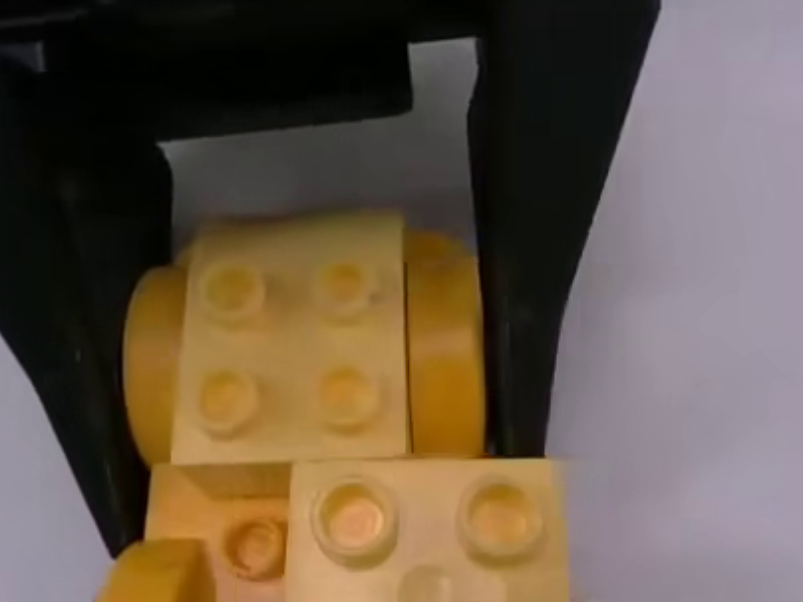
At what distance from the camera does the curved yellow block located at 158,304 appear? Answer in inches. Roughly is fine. About 4 in
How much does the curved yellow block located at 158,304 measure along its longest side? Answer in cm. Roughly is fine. About 3 cm
